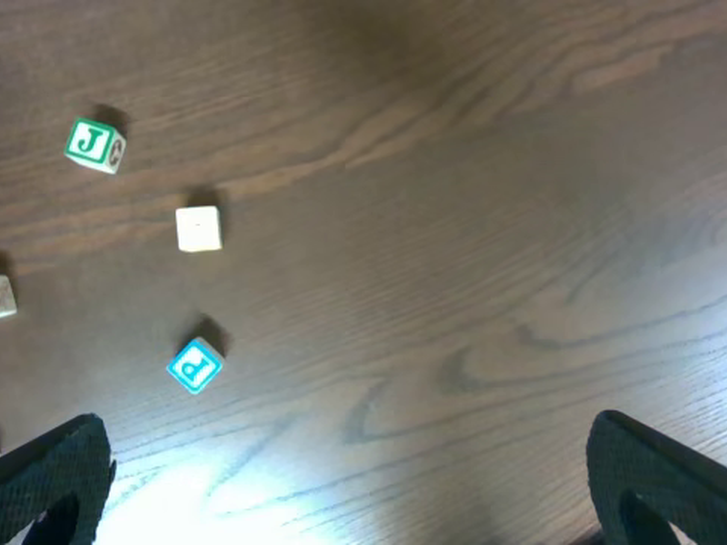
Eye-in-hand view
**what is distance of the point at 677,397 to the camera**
I'd estimate 474mm.

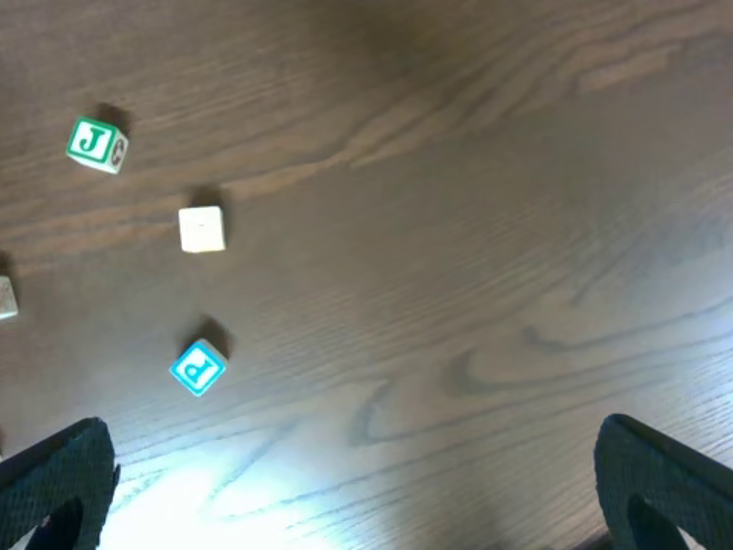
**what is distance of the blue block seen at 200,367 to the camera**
I'd estimate 362mm.

